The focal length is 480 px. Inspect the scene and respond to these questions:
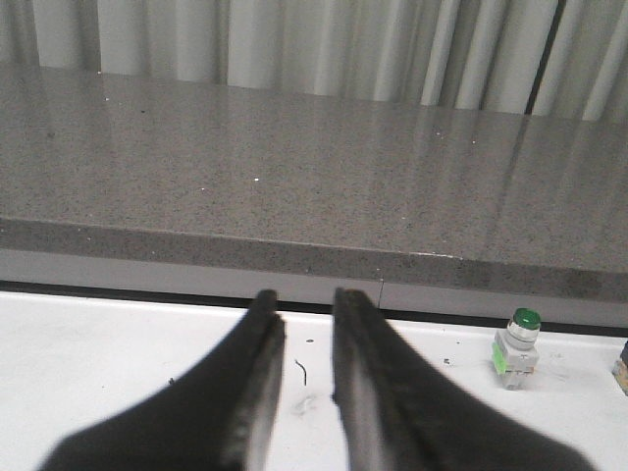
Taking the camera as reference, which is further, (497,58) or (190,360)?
(497,58)

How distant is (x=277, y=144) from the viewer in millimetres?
767

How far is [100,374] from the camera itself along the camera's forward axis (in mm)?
453

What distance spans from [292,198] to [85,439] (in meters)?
0.547

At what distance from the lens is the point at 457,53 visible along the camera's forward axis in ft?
3.453

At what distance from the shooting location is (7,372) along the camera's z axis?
17.53 inches

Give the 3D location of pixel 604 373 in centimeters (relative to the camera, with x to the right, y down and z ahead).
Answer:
(30.9, 17.0, 51.6)

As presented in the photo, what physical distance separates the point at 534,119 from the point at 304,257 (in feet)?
2.545

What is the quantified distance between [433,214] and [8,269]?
19.52 inches

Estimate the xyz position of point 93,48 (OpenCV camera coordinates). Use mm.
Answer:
(-491, -367, 1078)

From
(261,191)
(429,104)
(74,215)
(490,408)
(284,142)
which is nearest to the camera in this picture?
(490,408)

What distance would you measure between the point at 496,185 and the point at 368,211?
0.226 metres

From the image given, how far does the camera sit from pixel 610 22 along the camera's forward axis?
100.0 cm

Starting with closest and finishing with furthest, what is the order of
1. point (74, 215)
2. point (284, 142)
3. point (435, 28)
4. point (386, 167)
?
point (74, 215)
point (386, 167)
point (284, 142)
point (435, 28)

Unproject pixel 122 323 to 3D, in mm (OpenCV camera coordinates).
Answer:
(-205, 117, 517)

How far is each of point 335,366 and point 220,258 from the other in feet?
1.401

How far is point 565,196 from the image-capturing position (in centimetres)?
68.9

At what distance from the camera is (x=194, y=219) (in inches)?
21.08

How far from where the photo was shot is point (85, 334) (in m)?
0.497

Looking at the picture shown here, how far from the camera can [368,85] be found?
3.539 ft

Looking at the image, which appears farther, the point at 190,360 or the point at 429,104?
the point at 429,104

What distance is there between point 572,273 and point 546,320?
0.080m

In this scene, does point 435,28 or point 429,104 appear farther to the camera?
point 429,104
